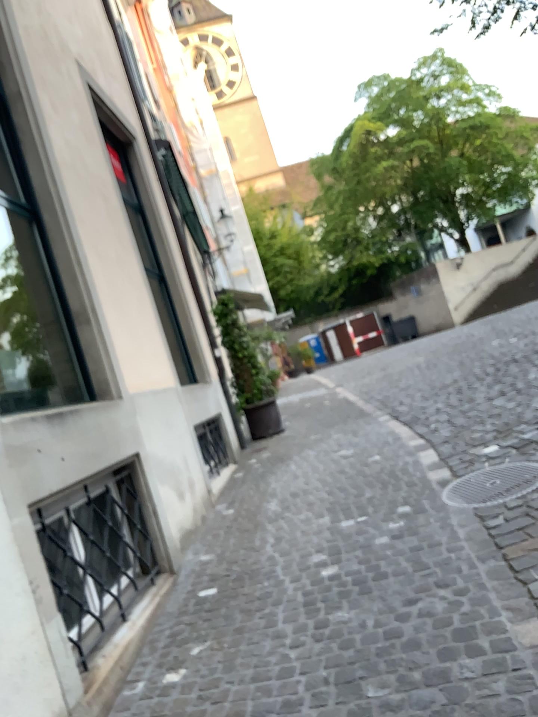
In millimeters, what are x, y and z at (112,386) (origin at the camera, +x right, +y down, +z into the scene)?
(-1068, 203, 4105)

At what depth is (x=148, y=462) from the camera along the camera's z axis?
14.0 feet

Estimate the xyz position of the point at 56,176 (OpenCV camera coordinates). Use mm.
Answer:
(-1476, -1242, 4188)

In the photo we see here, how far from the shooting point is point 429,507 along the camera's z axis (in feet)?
12.9

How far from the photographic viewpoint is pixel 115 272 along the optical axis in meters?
4.83

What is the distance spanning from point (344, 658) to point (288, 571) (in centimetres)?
106

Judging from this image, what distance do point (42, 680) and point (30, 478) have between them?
0.80 metres

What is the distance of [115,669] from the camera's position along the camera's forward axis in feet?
9.63

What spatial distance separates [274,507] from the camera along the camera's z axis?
484 cm

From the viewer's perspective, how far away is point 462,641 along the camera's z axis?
2387mm

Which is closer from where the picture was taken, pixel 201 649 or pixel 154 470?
pixel 201 649

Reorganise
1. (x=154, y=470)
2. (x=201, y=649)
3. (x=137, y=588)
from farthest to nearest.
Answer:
(x=154, y=470)
(x=137, y=588)
(x=201, y=649)

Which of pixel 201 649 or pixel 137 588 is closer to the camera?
pixel 201 649

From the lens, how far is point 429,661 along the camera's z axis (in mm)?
2326

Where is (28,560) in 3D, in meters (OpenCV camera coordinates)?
(-0.97, 0.81, 2.42)

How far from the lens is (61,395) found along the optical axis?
4.25 m

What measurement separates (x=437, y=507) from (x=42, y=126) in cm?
374

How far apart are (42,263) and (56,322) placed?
42 cm

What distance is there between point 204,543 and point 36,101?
341 cm

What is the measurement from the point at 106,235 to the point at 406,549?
3.30 metres

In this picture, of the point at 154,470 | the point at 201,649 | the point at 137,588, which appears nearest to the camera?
the point at 201,649

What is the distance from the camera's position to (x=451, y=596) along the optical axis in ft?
8.99
